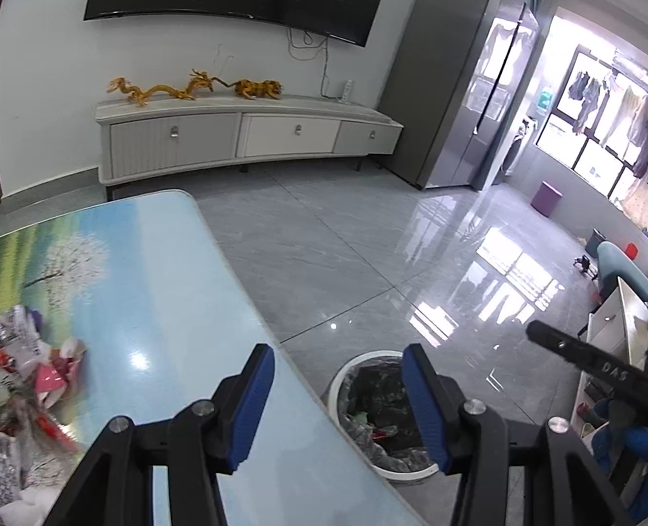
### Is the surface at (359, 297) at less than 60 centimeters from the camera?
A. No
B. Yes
A

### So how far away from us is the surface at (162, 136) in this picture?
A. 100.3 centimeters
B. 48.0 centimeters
A

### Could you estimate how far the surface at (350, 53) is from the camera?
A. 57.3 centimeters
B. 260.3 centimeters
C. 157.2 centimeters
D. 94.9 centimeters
C

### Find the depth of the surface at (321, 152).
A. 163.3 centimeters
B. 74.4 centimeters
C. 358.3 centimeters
A

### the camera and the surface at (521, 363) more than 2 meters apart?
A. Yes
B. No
B

